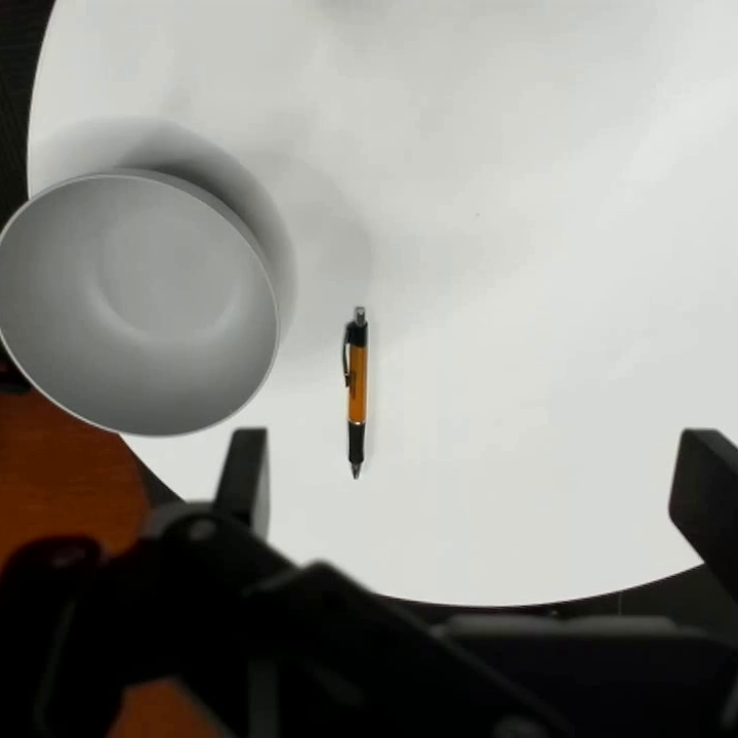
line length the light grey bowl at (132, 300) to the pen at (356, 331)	150 mm
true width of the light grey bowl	163 mm
